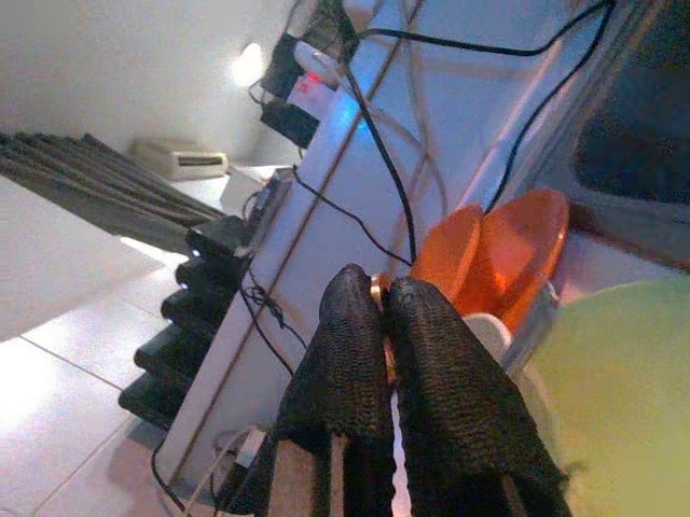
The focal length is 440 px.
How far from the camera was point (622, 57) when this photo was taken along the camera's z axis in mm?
402

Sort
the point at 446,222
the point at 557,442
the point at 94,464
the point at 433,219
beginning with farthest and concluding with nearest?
the point at 94,464 → the point at 433,219 → the point at 446,222 → the point at 557,442

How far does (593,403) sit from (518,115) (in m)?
0.398

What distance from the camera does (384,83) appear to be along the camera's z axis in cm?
51.9

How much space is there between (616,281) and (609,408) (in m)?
0.084

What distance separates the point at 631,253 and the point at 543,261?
7.5 cm

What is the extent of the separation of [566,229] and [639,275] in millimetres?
105

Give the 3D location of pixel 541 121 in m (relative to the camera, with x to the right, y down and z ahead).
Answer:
(0.225, -0.158, 0.491)

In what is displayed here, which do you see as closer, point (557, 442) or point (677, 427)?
point (677, 427)

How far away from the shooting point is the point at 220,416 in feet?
2.154

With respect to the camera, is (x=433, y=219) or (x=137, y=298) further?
(x=137, y=298)

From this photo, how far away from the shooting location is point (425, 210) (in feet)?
1.814

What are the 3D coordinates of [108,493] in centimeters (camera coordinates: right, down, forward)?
(-35.2, 34.9, 64.3)

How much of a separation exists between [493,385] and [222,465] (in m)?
0.673

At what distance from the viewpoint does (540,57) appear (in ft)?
1.612

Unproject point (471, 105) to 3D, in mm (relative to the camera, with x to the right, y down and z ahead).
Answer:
(152, -186, 518)

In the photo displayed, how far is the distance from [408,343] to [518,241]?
34.3 centimetres

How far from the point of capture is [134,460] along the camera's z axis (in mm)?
702

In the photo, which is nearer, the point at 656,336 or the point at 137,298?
the point at 656,336

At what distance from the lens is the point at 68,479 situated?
0.636m

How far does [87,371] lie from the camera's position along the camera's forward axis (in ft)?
2.679

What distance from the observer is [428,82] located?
1.700 feet

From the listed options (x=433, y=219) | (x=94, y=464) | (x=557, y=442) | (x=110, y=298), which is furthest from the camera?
(x=110, y=298)
